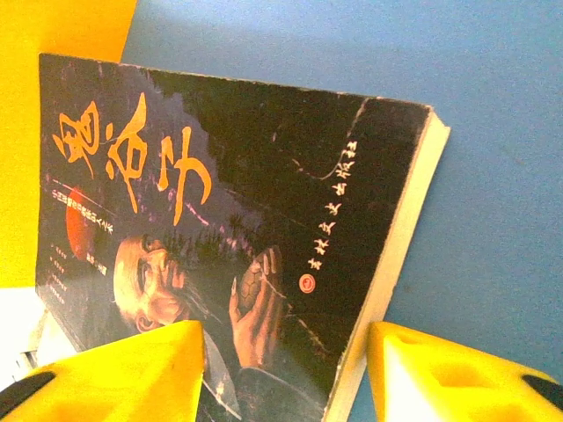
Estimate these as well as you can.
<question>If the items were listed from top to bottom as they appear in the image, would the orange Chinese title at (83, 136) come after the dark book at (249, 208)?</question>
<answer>no</answer>
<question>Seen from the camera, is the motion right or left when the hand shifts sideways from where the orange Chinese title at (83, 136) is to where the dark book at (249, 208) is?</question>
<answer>right</answer>
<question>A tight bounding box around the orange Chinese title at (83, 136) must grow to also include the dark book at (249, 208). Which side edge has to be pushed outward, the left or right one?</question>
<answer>right</answer>
